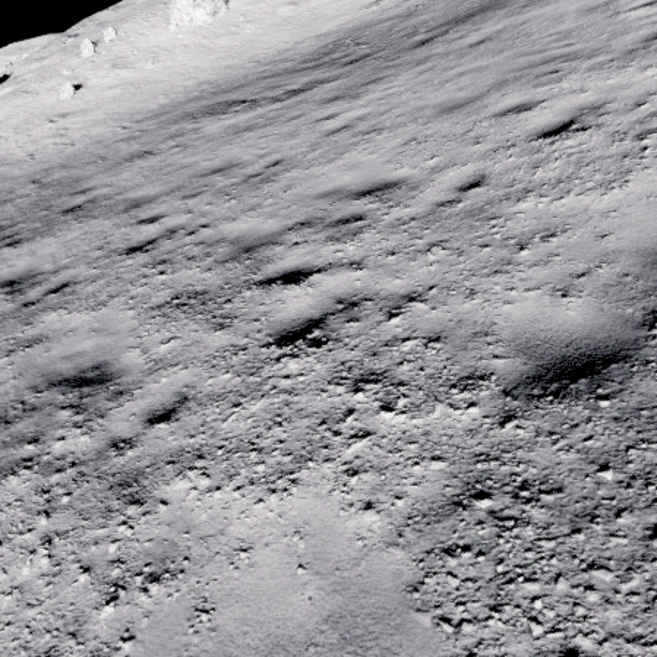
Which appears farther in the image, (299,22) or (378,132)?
(299,22)

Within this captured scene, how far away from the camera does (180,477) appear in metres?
3.24

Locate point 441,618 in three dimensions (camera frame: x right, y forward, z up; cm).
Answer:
(52, 207, -134)

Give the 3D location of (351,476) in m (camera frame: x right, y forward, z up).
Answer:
(0.14, 2.86, -0.94)

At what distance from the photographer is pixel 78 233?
28.1 ft

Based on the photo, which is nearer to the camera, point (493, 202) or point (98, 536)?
point (98, 536)

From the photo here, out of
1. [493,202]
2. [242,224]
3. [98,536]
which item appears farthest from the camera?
[242,224]

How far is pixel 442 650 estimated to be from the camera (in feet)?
6.43

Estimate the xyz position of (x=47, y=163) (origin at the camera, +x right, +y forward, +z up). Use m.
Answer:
(-8.52, 14.43, 4.93)

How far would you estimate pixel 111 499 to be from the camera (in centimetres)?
325

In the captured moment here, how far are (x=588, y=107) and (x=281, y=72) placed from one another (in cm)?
1154

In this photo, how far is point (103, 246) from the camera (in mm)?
7662

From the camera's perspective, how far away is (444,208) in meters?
5.31

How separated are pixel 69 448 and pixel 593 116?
662cm

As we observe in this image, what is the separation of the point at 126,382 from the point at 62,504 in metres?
1.31

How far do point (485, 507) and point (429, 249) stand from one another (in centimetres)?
286

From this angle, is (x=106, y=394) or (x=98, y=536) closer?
(x=98, y=536)

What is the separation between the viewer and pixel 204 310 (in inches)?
199

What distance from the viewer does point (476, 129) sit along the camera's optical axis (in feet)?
21.8

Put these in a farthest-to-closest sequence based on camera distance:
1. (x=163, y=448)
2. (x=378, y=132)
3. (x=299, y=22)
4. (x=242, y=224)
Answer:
(x=299, y=22) → (x=378, y=132) → (x=242, y=224) → (x=163, y=448)

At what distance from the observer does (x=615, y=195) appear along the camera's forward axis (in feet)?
14.7

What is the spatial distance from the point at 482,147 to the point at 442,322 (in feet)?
11.2

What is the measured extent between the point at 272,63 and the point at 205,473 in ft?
55.4
